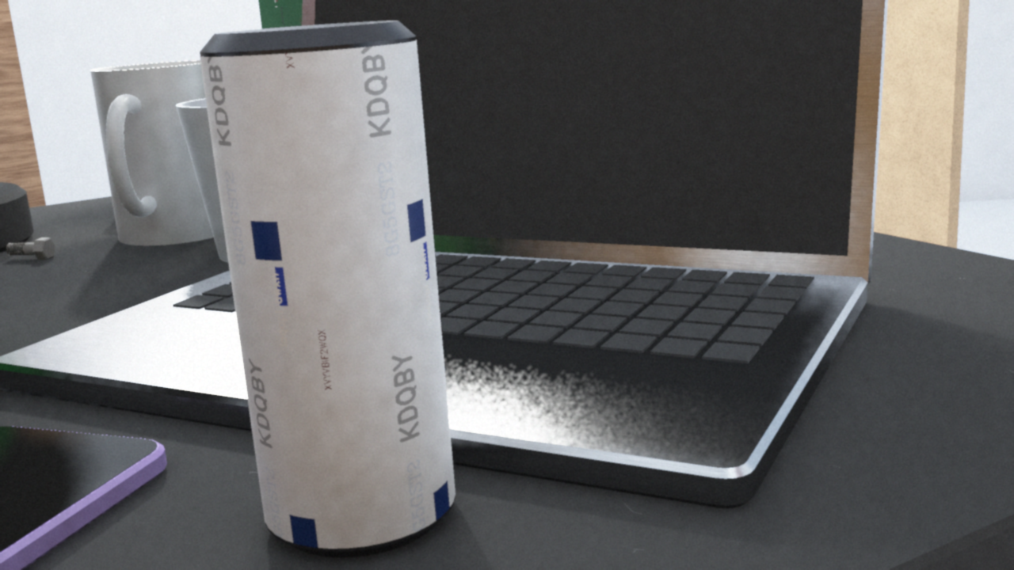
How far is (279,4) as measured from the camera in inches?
26.95

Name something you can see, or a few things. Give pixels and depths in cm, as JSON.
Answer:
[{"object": "can", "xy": [333, 279], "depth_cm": 25.0}, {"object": "mug", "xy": [150, 151], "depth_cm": 65.0}]

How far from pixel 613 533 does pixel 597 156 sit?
10.21 inches

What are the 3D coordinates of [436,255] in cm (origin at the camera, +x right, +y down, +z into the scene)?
(-3.6, -1.5, 54.0)

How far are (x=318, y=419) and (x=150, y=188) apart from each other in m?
0.444

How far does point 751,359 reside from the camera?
1.189 ft

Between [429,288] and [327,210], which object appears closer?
[327,210]

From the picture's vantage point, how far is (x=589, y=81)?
0.503m

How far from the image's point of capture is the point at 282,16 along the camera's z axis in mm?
685

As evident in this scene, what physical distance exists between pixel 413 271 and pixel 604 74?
266 millimetres

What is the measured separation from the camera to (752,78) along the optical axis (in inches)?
18.41

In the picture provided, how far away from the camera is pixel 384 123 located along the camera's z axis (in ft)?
0.814

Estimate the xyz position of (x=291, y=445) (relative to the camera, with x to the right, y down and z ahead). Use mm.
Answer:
(-54, 40, 264)

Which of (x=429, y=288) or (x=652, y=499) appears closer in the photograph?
(x=429, y=288)

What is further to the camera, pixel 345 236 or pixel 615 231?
pixel 615 231

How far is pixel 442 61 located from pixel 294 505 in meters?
0.320

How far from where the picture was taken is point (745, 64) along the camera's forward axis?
46.9 centimetres

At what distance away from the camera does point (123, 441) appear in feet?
1.110
